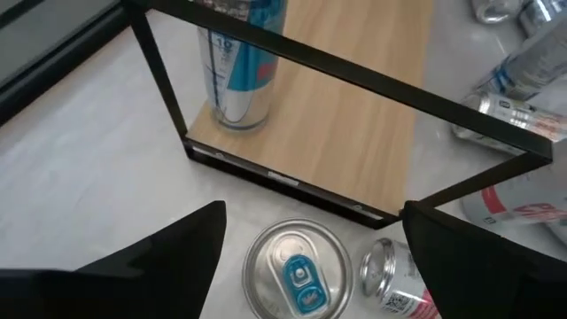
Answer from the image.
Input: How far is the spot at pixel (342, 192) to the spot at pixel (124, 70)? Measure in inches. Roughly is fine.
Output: 11 inches
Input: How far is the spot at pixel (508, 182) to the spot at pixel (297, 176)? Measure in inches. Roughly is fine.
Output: 8 inches
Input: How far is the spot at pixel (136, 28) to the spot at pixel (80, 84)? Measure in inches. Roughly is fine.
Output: 9 inches
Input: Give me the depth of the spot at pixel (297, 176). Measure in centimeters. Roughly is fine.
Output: 24 centimeters
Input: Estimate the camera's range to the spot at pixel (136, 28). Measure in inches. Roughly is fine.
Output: 5 inches
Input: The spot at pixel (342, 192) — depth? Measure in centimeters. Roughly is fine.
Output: 24 centimeters
